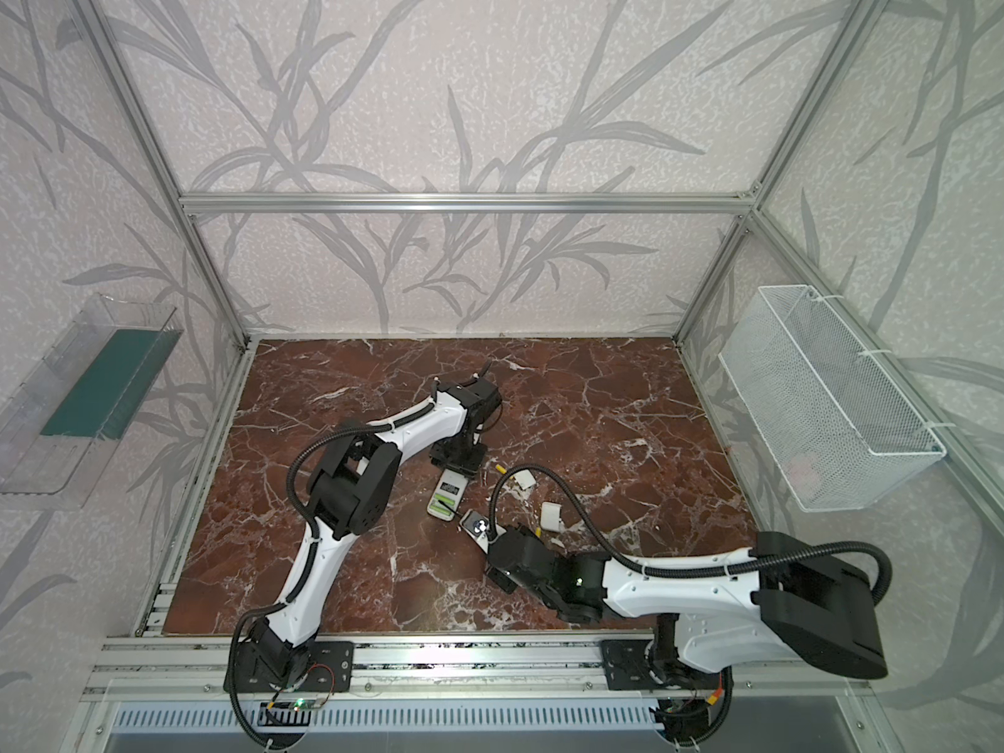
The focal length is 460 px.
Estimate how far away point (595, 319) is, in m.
1.26
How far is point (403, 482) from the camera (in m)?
0.98
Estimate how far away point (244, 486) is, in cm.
97.2
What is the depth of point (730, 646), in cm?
55.9
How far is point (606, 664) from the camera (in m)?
0.75
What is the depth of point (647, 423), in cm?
107.5
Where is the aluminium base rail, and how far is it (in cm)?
(124, 667), 76.9 cm
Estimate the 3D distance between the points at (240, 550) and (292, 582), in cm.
31.6
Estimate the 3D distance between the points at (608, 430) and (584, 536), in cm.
27.1
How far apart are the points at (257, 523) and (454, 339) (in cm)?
65.6
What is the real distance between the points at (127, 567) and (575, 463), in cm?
89.6
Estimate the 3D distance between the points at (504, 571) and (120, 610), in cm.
70.2
